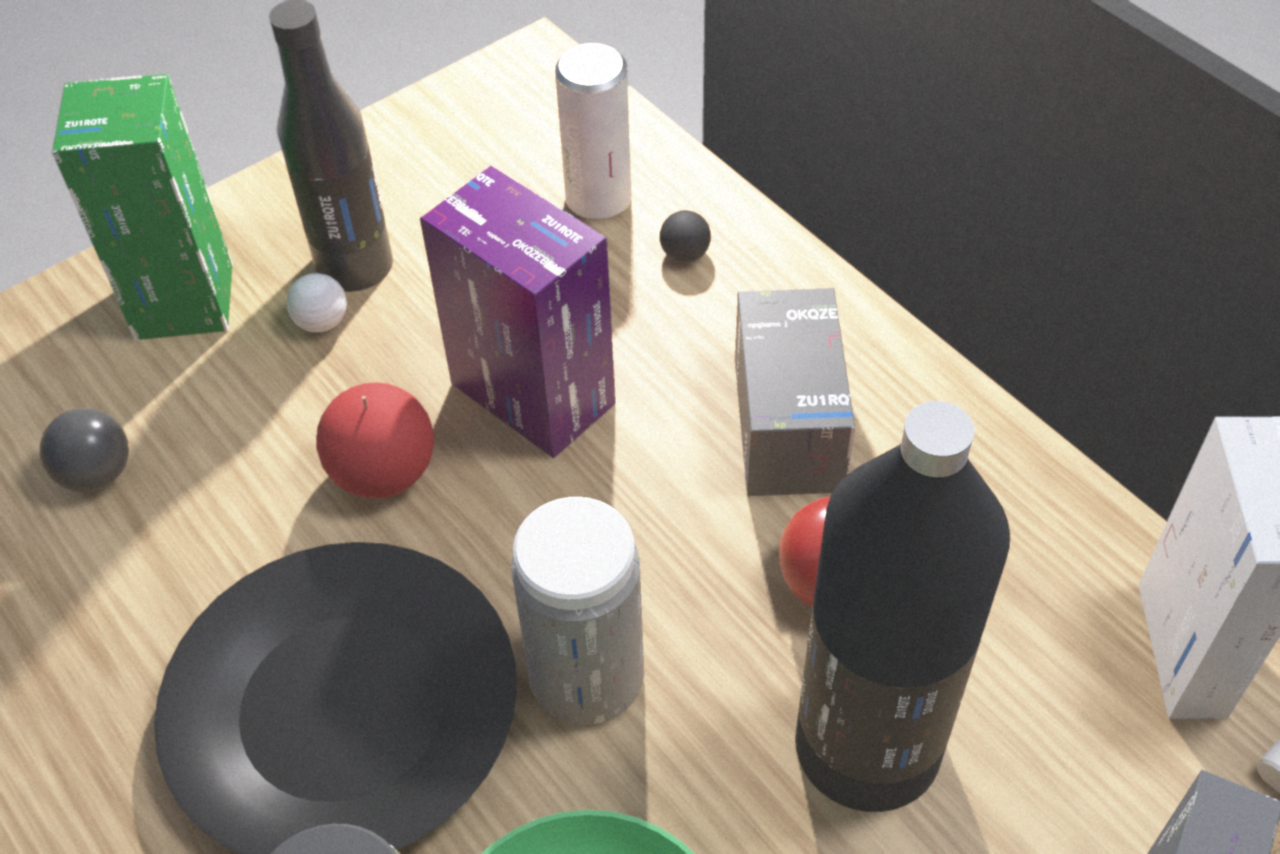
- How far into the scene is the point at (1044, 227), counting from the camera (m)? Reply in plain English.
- The camera is separated from the point at (1044, 227) by 1.24 metres.
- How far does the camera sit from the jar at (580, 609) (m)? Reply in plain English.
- In camera coordinates, the jar at (580, 609) has a depth of 0.80 metres.
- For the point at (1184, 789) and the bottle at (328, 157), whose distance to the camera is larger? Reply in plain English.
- Depth comparison of the point at (1184, 789) and the bottle at (328, 157): the farther is the bottle at (328, 157).
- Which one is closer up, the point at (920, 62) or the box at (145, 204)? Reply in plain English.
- The point at (920, 62) and the box at (145, 204) differ in depth, and the closer of them is the box at (145, 204).
